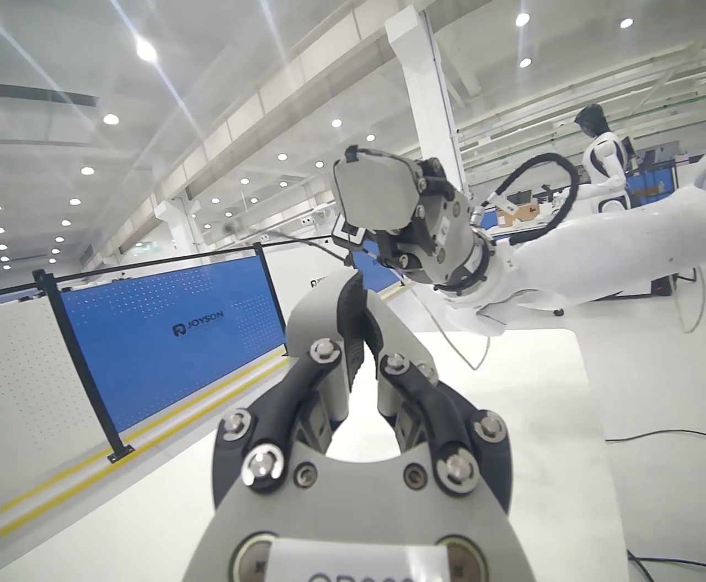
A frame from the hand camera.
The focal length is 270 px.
Q: What's the z-distance of the spot at [268, 302] from the camera?
a: 7.64m
b: 2.49m
c: 13.39m
d: 4.36m
A: b
Q: Estimate the camera's range to the spot at [423, 125].
a: 8.76m
b: 4.56m
A: b
Q: Please determine how far apart the spot at [423, 125] and the spot at [521, 332] are.
a: 9.70m
b: 35.65m
c: 18.60m
d: 5.06m
A: d
Q: Estimate the camera's range to the spot at [419, 273].
a: 0.13m
b: 0.20m
A: b
Q: Depth order question: does the spot at [521, 332] come after the spot at [544, 68] going away from the camera?
a: Yes
b: No
A: b
